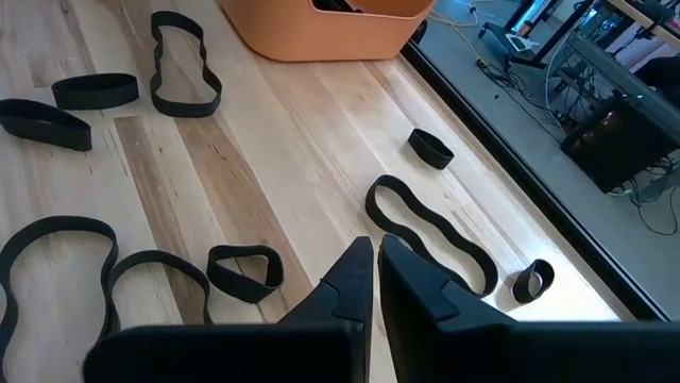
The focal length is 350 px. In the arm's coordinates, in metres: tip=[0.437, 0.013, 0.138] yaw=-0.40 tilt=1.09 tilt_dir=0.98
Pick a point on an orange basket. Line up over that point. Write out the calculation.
Orange basket: pixel (319, 34)
Spot straight below the gripper: (284, 362)
Error right in the image ≈ -0.009 m (measured in the arm's xy plane; from this camera angle, the point appears right of the landing spot)
Error up in the image ≈ 0.324 m
Image right, in the arm's axes = (cos(yaw), sin(yaw)) = (cos(-0.40), sin(-0.40)) = (0.921, -0.389)
Image up, in the arm's axes = (-sin(yaw), cos(yaw)) = (0.389, 0.921)
Move = error right * image right + error up * image up = -0.009 * (0.921, -0.389) + 0.324 * (0.389, 0.921) = (0.118, 0.302) m
Target = tip + move = (0.437, 0.013) + (0.118, 0.302) = (0.555, 0.315) m
Distance to move = sqrt(0.118^2 + 0.302^2) = 0.324 m
Lined up before the move (within 0.02 m)? 0.324 >= 0.02, so no
